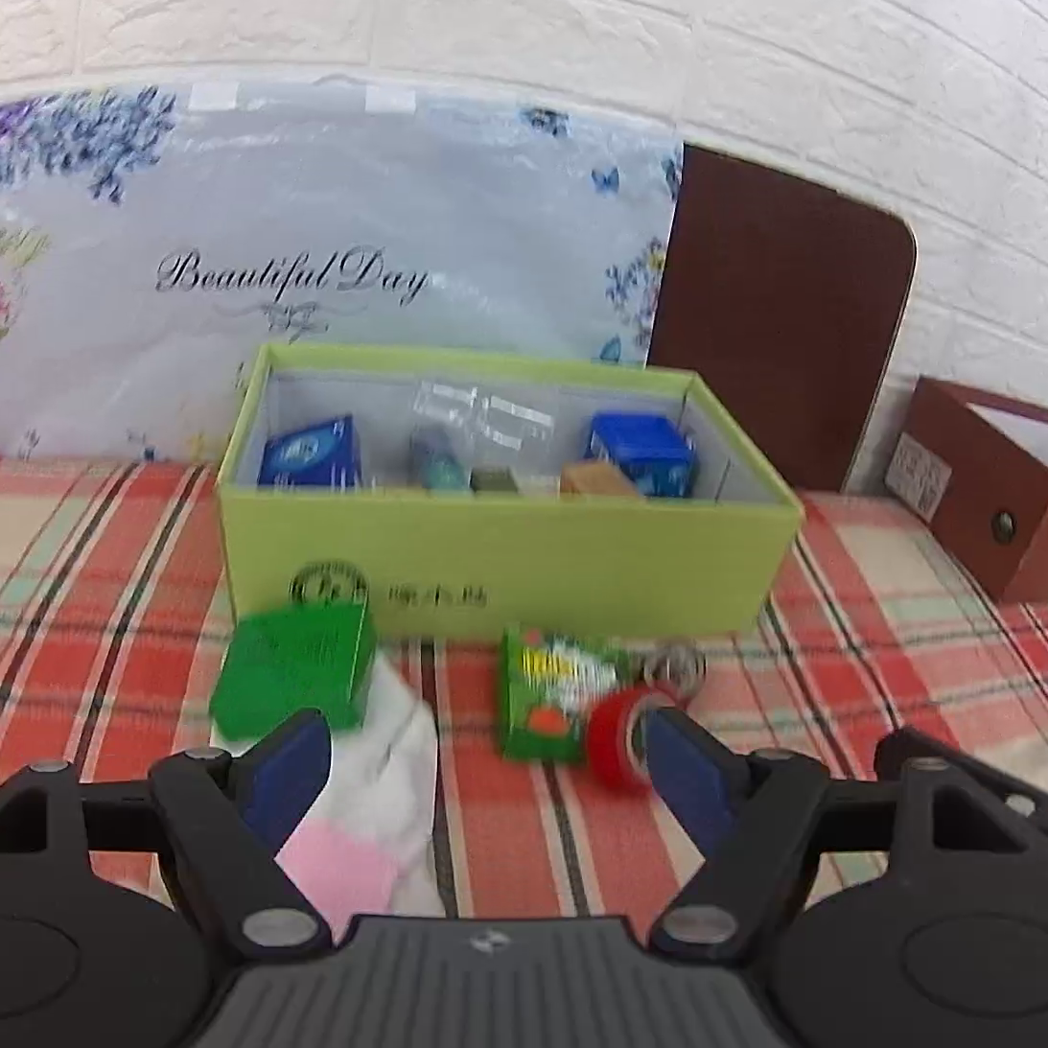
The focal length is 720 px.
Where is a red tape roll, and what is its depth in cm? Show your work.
Pixel: (613, 734)
Edges: (608, 786), (640, 685)
Apparent span = sqrt((640 - 608)^2 + (786 - 685)^2) = 106 px
Physical span ≈ 4.4 cm
Depth = focal length * physical span / apparent span = 720 * 4.4 / 106 = 29.9 cm
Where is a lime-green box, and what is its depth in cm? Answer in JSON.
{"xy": [442, 566], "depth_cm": 31.9}
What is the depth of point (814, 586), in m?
0.429
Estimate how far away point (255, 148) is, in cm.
35.9
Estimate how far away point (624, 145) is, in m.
0.388
